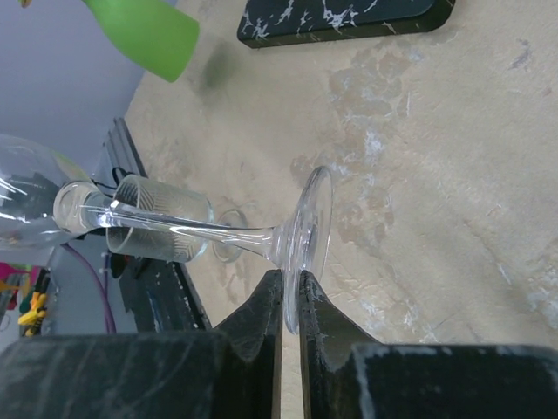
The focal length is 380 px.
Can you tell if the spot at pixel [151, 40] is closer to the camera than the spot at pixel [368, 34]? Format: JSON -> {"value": false}
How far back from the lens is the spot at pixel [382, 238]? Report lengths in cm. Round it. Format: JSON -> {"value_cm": 26}
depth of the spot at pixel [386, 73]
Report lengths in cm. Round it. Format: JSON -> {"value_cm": 29}
